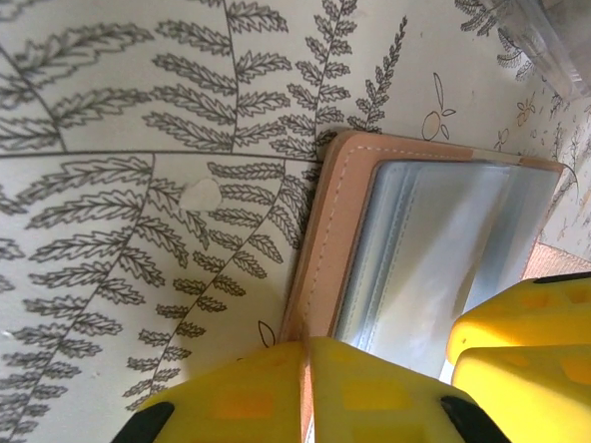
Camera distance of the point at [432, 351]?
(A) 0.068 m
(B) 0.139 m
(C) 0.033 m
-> (B)
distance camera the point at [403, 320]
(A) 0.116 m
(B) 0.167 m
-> (A)
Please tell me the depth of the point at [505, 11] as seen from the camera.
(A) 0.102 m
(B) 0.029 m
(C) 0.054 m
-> (A)
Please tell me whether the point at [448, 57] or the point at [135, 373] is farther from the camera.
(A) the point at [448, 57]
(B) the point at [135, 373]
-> (A)
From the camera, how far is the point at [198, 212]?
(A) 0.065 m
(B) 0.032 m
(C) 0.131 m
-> (A)
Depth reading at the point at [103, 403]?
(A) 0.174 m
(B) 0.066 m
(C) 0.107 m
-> (B)
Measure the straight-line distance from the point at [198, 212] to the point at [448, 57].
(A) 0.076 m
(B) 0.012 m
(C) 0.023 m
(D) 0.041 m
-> (A)
